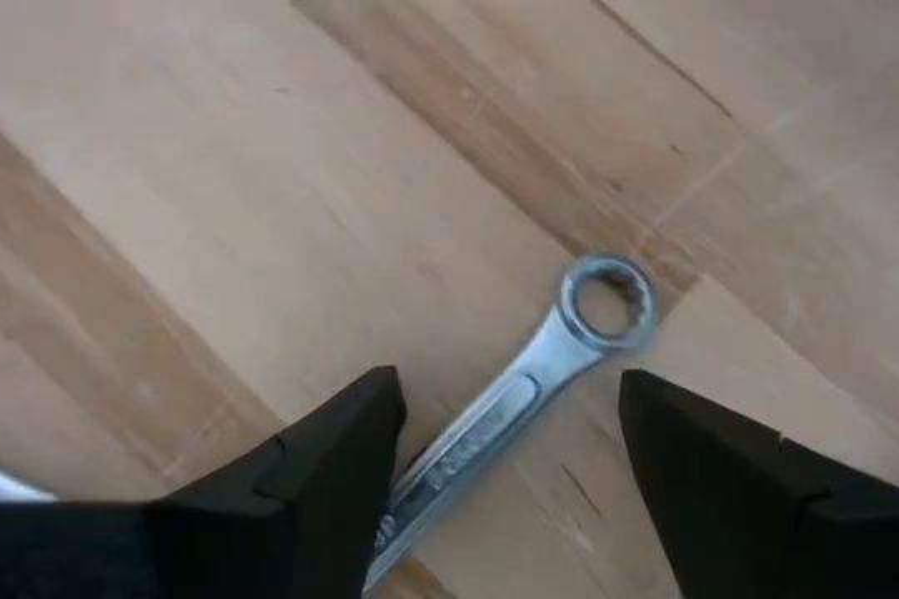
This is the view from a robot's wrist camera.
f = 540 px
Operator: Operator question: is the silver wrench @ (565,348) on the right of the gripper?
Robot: Yes.
